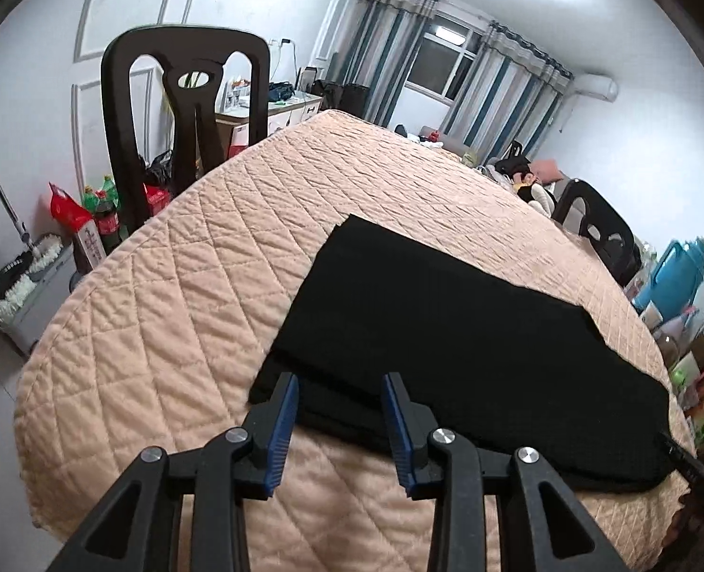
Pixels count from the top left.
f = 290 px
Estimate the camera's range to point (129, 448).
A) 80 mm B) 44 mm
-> A)
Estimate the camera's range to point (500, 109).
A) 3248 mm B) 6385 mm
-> A)
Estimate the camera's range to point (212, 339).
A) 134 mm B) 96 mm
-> A)
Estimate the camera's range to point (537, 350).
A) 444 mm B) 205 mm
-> B)
